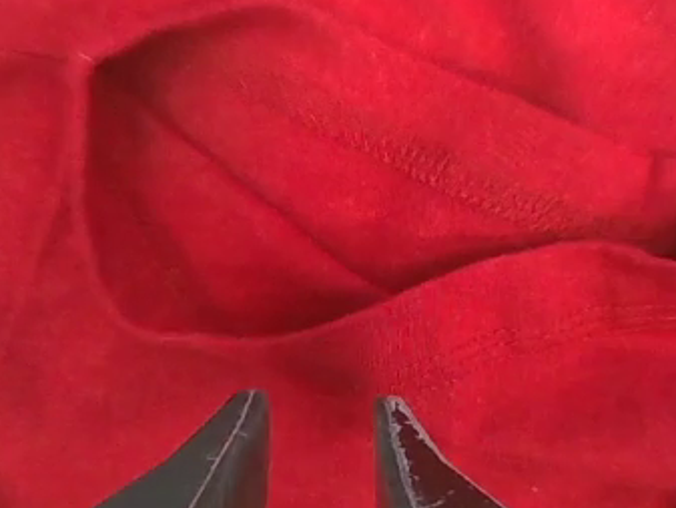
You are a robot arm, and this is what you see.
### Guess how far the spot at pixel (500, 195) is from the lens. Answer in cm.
19.1cm.

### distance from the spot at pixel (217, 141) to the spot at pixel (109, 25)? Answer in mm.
36mm.

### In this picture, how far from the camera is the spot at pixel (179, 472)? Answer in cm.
10.1cm.

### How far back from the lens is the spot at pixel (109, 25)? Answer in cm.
18.2cm.

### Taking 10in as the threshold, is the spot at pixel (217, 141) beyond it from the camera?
No.

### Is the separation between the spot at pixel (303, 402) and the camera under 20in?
Yes.

